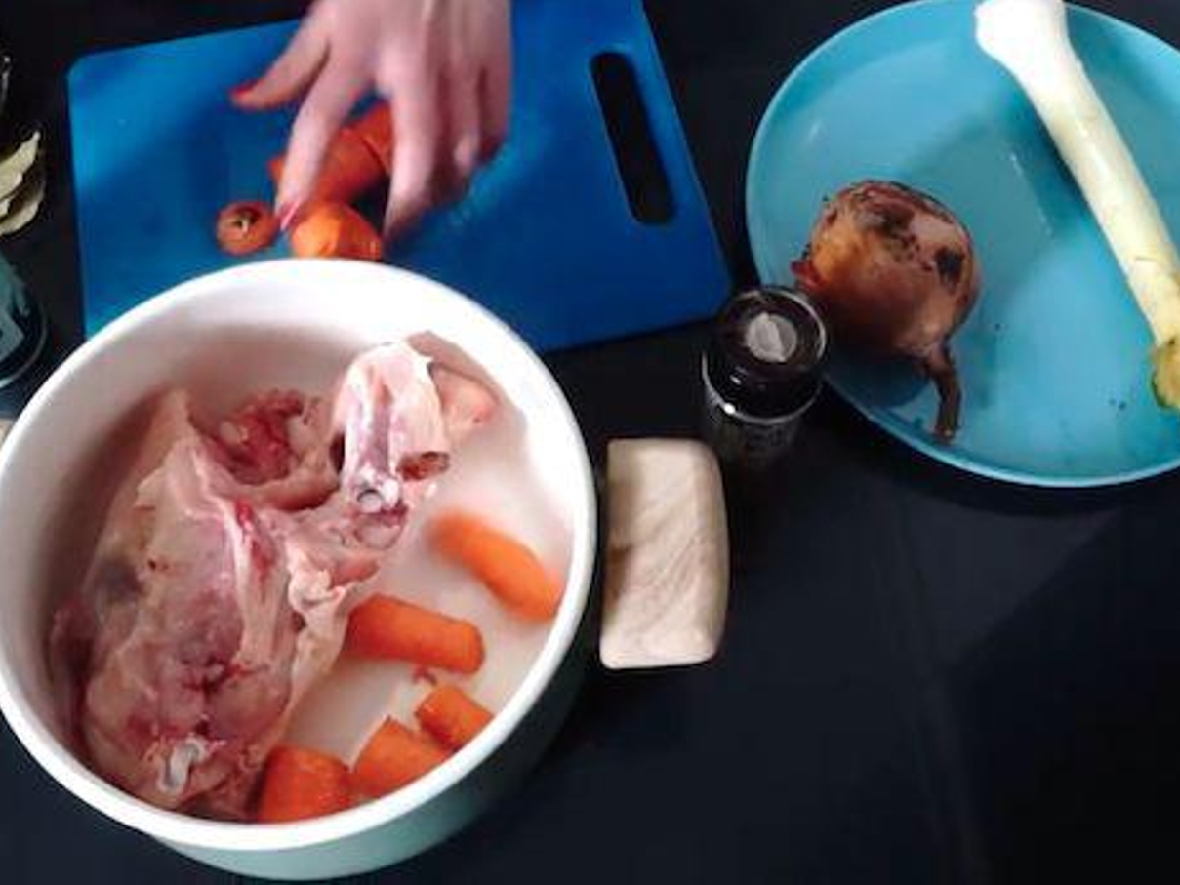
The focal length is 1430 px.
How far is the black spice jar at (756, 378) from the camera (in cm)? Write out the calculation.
Edges: (774, 285), (743, 469)
Physical span: about 7.6 cm
Span in pixels = sqrt((774 - 743)^2 + (469 - 285)^2) = 187 px
Depth = focal length * physical span / span in pixels = 1430 * 7.6 / 187 = 58.1 cm
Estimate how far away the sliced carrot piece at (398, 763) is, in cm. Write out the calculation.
Edges: (422, 732), (363, 796)
Physical span: about 3.5 cm
Span in pixels = sqrt((422 - 363)^2 + (796 - 732)^2) = 87 px
Depth = focal length * physical span / span in pixels = 1430 * 3.5 / 87 = 57.5 cm
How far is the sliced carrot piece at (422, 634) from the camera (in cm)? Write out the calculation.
Edges: (348, 624), (484, 646)
Physical span: about 5.7 cm
Span in pixels = sqrt((484 - 348)^2 + (646 - 624)^2) = 138 px
Depth = focal length * physical span / span in pixels = 1430 * 5.7 / 138 = 59.1 cm
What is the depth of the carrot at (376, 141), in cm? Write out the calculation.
Edges: (355, 119), (391, 170)
Physical span: about 3.2 cm
Span in pixels = sqrt((391 - 355)^2 + (170 - 119)^2) = 62 px
Depth = focal length * physical span / span in pixels = 1430 * 3.2 / 62 = 73.8 cm
